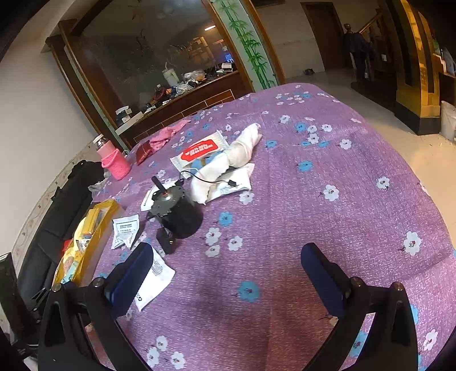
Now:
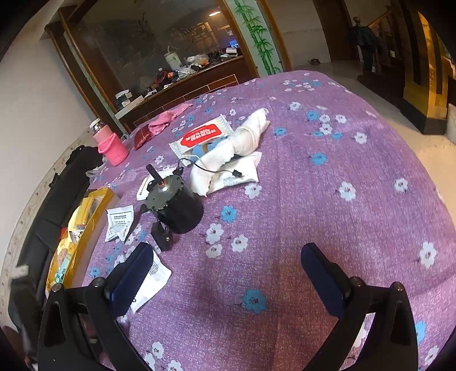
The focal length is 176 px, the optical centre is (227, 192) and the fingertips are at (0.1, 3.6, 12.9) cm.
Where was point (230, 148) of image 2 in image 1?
[225, 161]
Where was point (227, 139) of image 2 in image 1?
[223, 152]
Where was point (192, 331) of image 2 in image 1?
[194, 323]
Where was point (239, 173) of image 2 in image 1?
[234, 183]
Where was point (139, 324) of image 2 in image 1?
[144, 321]
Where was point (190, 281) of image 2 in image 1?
[192, 278]
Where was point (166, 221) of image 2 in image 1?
[170, 226]
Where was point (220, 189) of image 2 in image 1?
[217, 198]
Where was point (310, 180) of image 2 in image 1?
[297, 186]
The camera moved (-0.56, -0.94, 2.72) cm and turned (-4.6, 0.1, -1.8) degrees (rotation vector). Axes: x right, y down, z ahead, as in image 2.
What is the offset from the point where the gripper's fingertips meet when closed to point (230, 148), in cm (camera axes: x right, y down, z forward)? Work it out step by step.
In image 1: (225, 161)
Lens distortion: small
Without the rotation = (225, 161) rotated by (4.6, -0.1, 1.8) degrees = (226, 146)
Parallax in x = 226 - 230 = -4 px, too small to triangulate
Depth ≈ 23.5 cm
Right of the camera = (x - centre x) · depth / focal length = (230 - 227) · 23.5 / 176 = 0.4 cm
Down from the camera = (y - centre y) · depth / focal length = (148 - 192) · 23.5 / 176 = -5.9 cm
Offset = (right, down, depth) - fingertips = (0.4, -5.9, 23.5) - (0.1, 3.6, 12.9) = (0.3, -9.5, 10.6) cm
Between the fingers? no
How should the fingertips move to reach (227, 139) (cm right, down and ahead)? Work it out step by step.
In image 1: (223, 152)
Lens distortion: small
Without the rotation = (223, 152) rotated by (4.6, -0.1, 1.8) degrees = (224, 137)
Parallax in x = 224 - 227 = -3 px, too small to triangulate
Depth ≈ 24.3 cm
Right of the camera ≈ 0.0 cm
Down from the camera ≈ -7.6 cm
Offset = (right, down, depth) - fingertips = (0.0, -7.6, 24.3) - (0.1, 3.6, 12.9) = (-0.1, -11.2, 11.4) cm
Between the fingers? no
